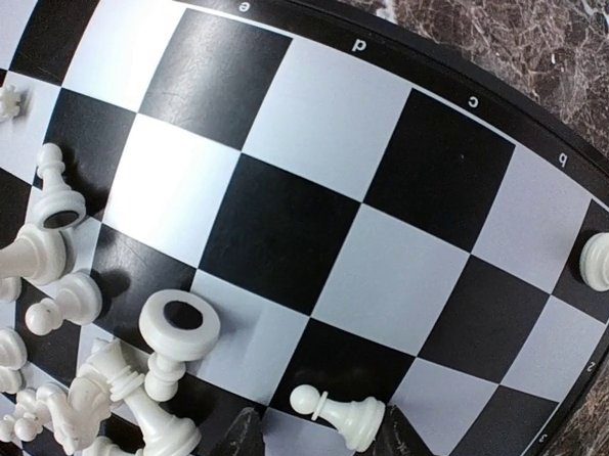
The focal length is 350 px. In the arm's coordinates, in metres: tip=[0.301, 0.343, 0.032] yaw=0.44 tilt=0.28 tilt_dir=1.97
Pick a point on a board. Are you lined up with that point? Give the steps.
Board: pixel (381, 217)
Where the gripper would land: (319, 421)
Gap right in the picture ≈ 0.015 m
Gap up in the picture ≈ 0.060 m
Picture right, in the arm's axes = (cos(yaw), sin(yaw)) = (cos(0.44), sin(0.44)) = (0.905, 0.426)
Picture up, in the arm's axes = (-sin(yaw), cos(yaw)) = (-0.426, 0.905)
Move = gap right * picture right + gap up * picture up = 0.015 * (0.905, 0.426) + 0.060 * (-0.426, 0.905) = (-0.012, 0.061) m
Target = tip + move = (0.301, 0.343) + (-0.012, 0.061) = (0.289, 0.404) m
Length of the move = sqrt((-0.012)^2 + 0.061^2) = 0.062 m
Lined up (within 0.02 m)? 0.062 >= 0.02, so no
